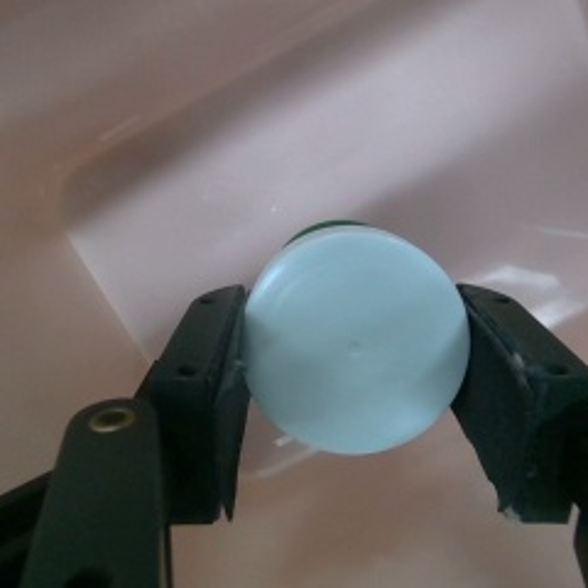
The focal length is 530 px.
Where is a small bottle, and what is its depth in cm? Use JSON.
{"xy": [356, 361], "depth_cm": 9.3}
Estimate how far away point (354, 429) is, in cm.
9.5
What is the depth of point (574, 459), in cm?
7.4
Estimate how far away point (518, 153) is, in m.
0.203
